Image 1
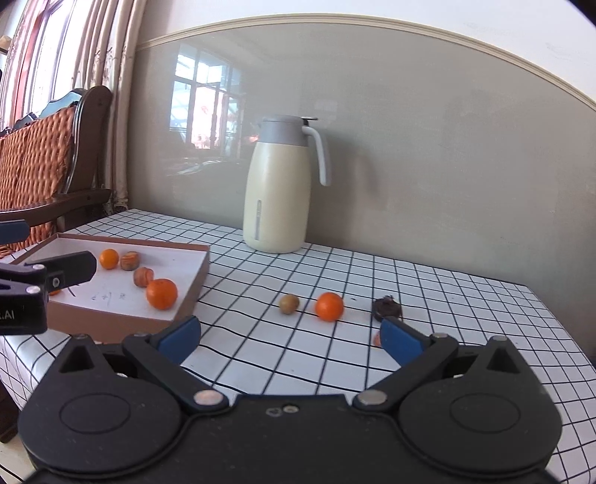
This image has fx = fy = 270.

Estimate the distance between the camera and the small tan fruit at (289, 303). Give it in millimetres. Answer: The small tan fruit at (289, 303) sits about 367 mm away.
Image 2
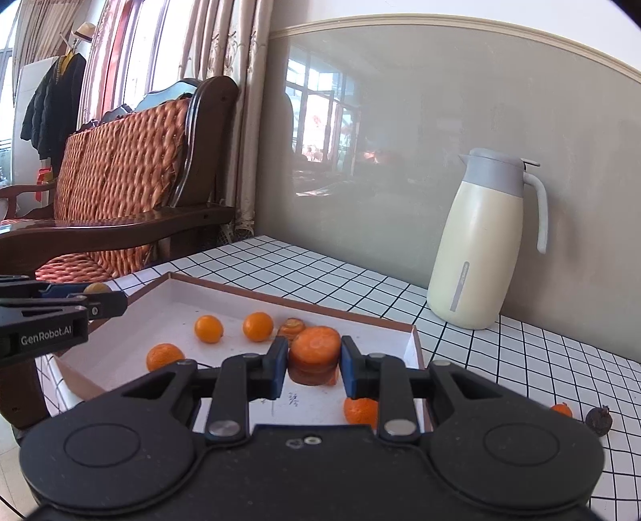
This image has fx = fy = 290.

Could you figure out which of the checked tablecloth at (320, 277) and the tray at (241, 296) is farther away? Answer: The checked tablecloth is more distant.
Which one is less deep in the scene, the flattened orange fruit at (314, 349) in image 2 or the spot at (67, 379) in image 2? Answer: The flattened orange fruit at (314, 349) in image 2 is closer.
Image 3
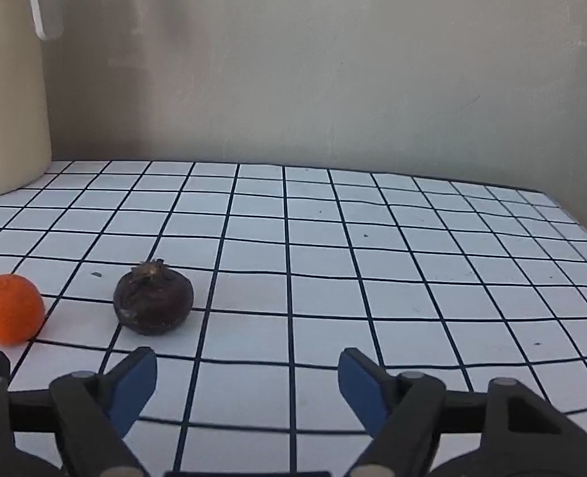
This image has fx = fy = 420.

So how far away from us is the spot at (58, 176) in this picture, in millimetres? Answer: I'd estimate 399 mm.
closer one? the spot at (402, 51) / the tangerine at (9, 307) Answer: Looks like the tangerine at (9, 307).
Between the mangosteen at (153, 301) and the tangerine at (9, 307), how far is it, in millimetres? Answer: It's about 79 mm.
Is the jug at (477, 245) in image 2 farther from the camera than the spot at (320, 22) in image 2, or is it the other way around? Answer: It's the spot at (320, 22) in image 2.
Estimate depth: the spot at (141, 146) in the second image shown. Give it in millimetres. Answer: The camera is 713 mm from the spot at (141, 146) in the second image shown.
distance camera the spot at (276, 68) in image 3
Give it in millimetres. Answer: It's roughly 442 mm from the lens.
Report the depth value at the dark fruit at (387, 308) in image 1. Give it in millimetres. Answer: Around 368 mm.
